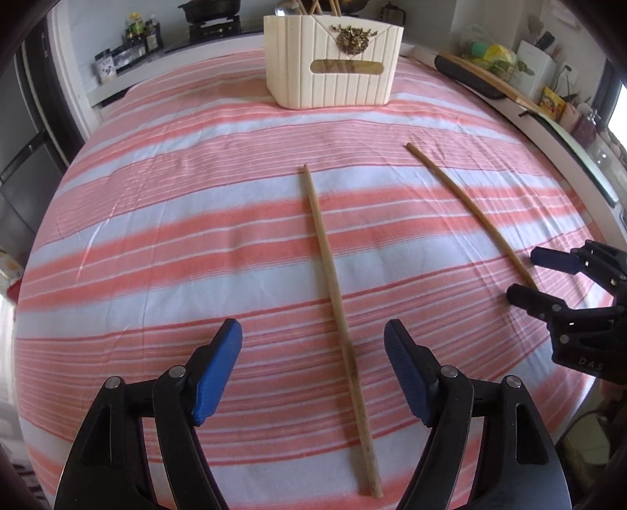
What's the camera depth reading for the surface at x=327, y=110? [cm]
Its depth is about 25.5 cm.
Answer this for the image: the surface at x=483, y=196 closer to the camera than the surface at x=391, y=385? (Y/N)
N
I'd like to know which is nearer the camera: the surface at x=298, y=209 or the surface at x=475, y=191.
That's the surface at x=298, y=209.
Are the camera and the surface at x=136, y=225 separated by more than 6.4 cm? (Y/N)
Y
What is the direct line distance between the surface at x=475, y=191 and the surface at x=483, y=196? [cm]
roughly 1.1 cm
what depth is the surface at x=406, y=356 at
[cm]
Depth: 8.4 cm.
